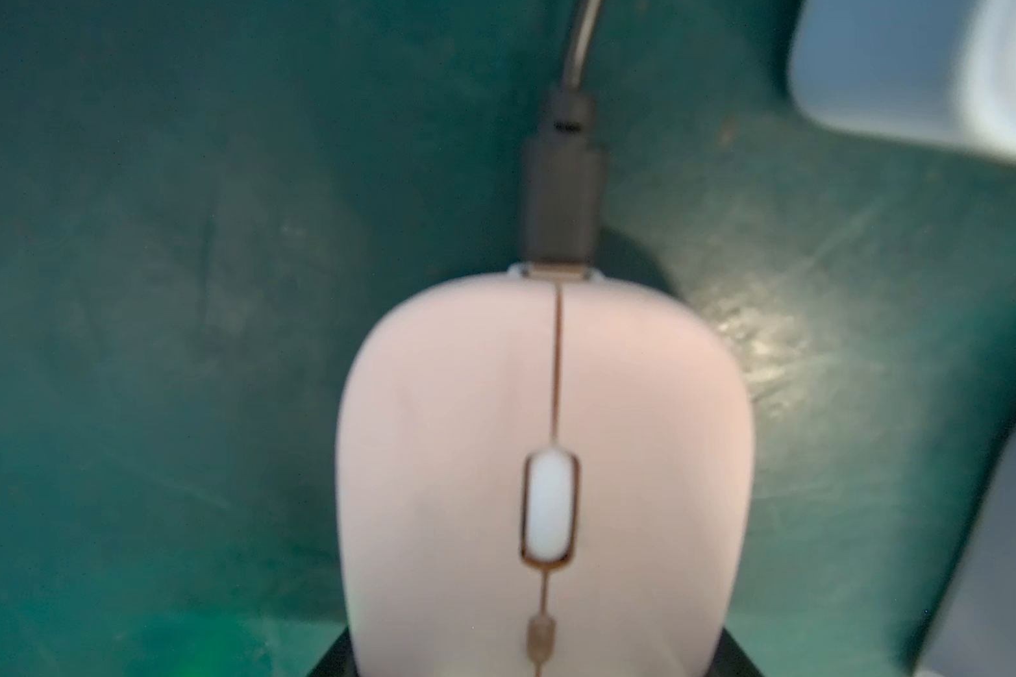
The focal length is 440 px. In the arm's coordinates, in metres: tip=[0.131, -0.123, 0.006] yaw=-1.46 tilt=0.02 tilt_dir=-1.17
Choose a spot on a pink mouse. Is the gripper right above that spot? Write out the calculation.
Pink mouse: pixel (545, 484)
Going straight down, the gripper lands at: (529, 595)
Offset right in the picture: about 0.002 m
Offset up in the picture: about 0.046 m
Picture right, in the arm's axes = (cos(yaw), sin(yaw)) = (cos(-1.46), sin(-1.46)) = (0.111, -0.994)
Picture up, in the arm's axes = (-sin(yaw), cos(yaw)) = (0.994, 0.111)
Move = offset right * picture right + offset up * picture up = 0.002 * (0.111, -0.994) + 0.046 * (0.994, 0.111) = (0.046, 0.003) m
New position = tip + move = (0.131, -0.123) + (0.046, 0.003) = (0.177, -0.120) m
Length of the move = sqrt(0.046^2 + 0.003^2) = 0.046 m
Lined up (within 0.02 m)? 0.046 >= 0.02, so no
